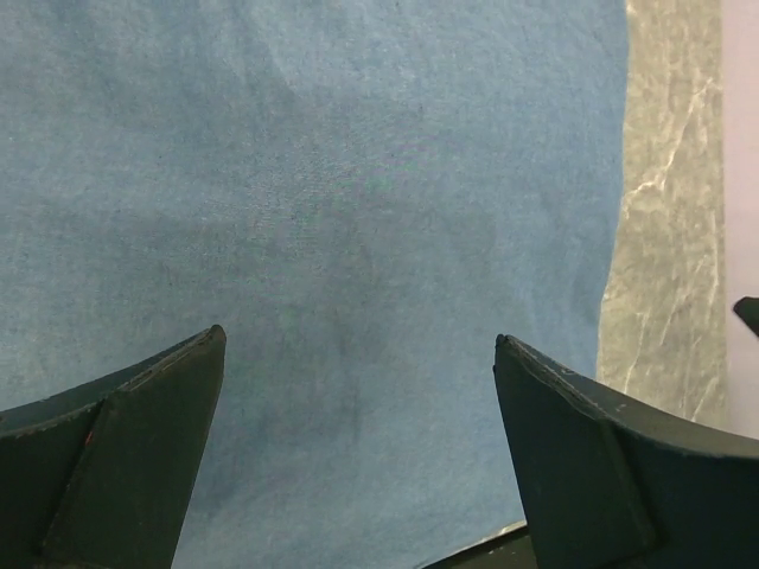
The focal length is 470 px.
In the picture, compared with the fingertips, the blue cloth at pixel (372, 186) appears higher.
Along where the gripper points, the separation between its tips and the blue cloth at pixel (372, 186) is 7.8 cm.
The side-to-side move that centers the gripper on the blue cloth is 0.3 cm right.
